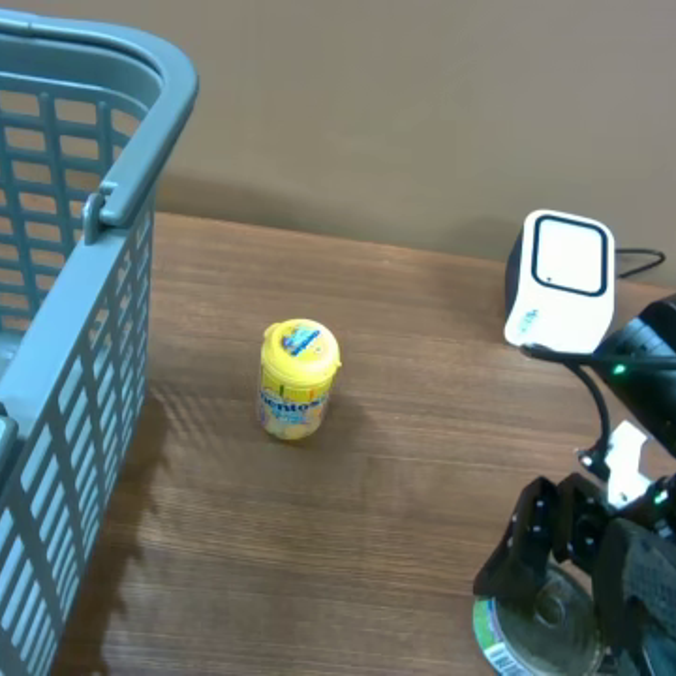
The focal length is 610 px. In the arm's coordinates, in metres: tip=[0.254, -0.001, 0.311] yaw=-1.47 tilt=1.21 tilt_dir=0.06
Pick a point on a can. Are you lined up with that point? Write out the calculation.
Can: pixel (301, 353)
Going straight down, the gripper lands: below the picture
Error right in the picture ≈ 0.030 m
Error up in the picture ≈ 0.250 m
Picture right, in the arm's axes = (cos(yaw), sin(yaw)) = (cos(-1.47), sin(-1.47)) = (0.101, -0.995)
Picture up, in the arm's axes = (-sin(yaw), cos(yaw)) = (0.995, 0.101)
Move = error right * picture right + error up * picture up = 0.030 * (0.101, -0.995) + 0.250 * (0.995, 0.101) = (0.252, -0.005) m
New position = tip + move = (0.254, -0.001) + (0.252, -0.005) = (0.506, -0.006) m
Length of the move = sqrt(0.252^2 + (-0.005)^2) = 0.252 m
Lined up (within 0.02 m)? 0.252 >= 0.02, so no
